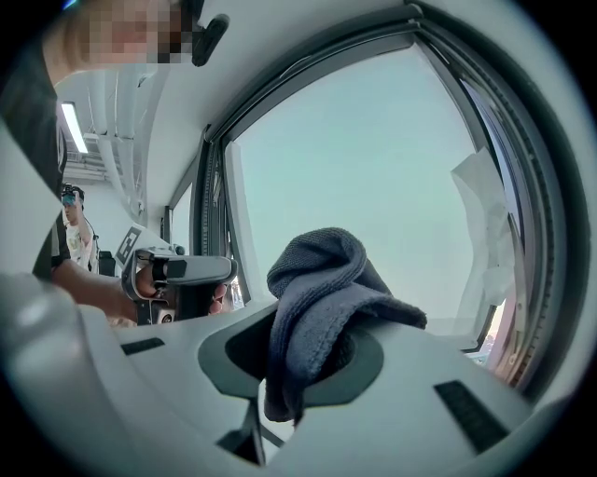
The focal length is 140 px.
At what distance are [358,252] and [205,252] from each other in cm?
50.1

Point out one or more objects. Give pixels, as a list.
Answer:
- dark grey-blue terry cloth (322,299)

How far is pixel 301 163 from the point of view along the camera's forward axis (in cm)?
37.1

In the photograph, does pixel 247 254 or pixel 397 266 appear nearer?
pixel 397 266

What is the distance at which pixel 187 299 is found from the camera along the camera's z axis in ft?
0.460

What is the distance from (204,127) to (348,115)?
61.2cm

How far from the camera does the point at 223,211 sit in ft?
1.619

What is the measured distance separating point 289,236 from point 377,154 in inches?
12.47

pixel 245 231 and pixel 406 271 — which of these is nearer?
pixel 406 271

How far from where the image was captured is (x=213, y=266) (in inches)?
5.32

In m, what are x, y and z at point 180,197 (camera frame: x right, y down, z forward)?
(-0.955, -0.305, 0.921)

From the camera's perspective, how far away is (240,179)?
0.510 meters

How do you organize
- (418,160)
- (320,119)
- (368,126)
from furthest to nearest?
(320,119) > (368,126) > (418,160)

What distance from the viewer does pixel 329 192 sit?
342 mm

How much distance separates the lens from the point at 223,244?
48.6 centimetres

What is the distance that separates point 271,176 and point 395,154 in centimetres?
35.0

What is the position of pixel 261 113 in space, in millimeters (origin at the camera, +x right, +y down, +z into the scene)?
(-134, -442, 404)

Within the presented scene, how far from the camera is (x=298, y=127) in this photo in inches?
14.19
